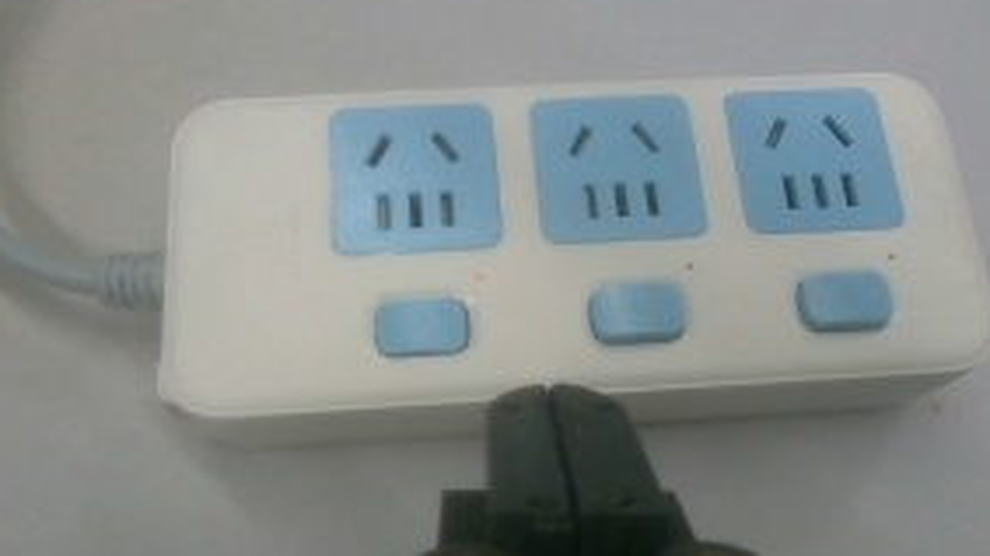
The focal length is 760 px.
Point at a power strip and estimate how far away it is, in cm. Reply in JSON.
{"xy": [687, 246], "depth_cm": 15.3}
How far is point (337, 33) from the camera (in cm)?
19.9
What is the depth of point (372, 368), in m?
0.144
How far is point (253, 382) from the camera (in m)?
0.143
